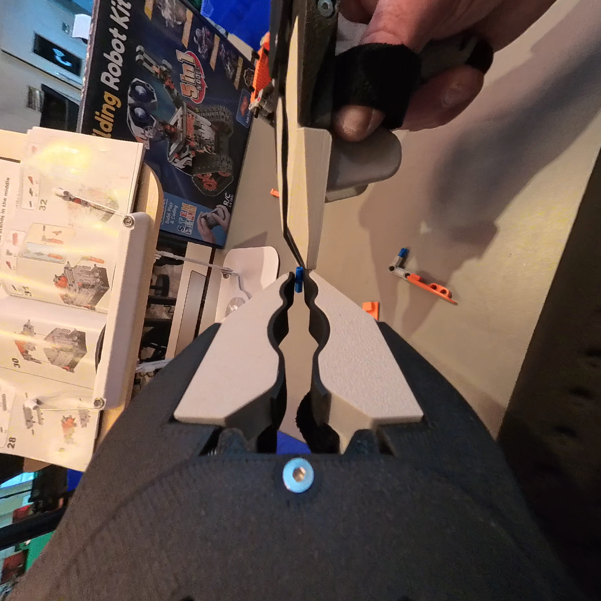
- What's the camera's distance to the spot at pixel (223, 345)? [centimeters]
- 8 centimeters
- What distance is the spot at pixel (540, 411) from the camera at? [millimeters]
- 139 millimeters
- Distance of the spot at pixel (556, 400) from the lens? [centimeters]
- 13 centimeters
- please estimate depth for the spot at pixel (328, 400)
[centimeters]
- 7 centimeters
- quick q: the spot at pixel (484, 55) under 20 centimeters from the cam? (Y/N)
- Y
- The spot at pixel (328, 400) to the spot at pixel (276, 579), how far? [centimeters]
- 4 centimeters
